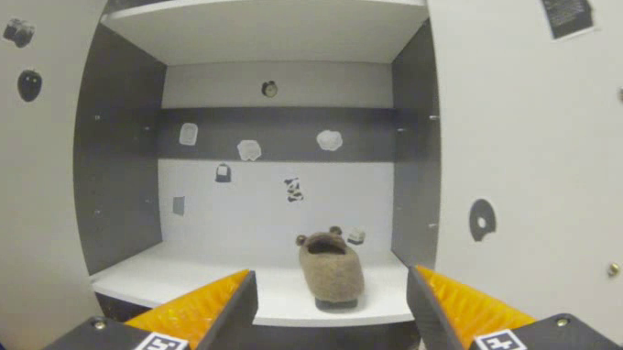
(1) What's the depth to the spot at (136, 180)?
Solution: 49.8 centimeters
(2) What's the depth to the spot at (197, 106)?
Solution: 58.4 centimeters
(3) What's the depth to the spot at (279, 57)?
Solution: 55.4 centimeters
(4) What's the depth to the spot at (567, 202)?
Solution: 12.2 centimeters
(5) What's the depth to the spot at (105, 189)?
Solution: 39.9 centimeters
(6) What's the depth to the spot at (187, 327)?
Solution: 9.0 centimeters
